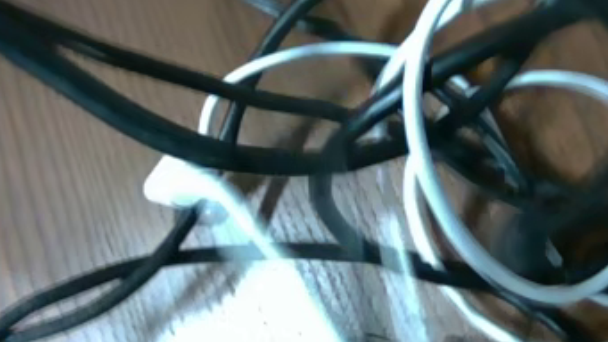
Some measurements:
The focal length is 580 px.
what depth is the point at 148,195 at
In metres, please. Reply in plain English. From where the picture was taken, the point at 148,195 is about 0.200 m away.
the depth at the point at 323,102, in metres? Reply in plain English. From where the picture was taken, the point at 323,102 is about 0.178 m away.
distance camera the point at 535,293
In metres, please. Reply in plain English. The range from the camera to the point at 535,293 is 0.131 m.
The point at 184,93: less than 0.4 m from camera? Yes.
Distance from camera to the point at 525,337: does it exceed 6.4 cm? Yes.
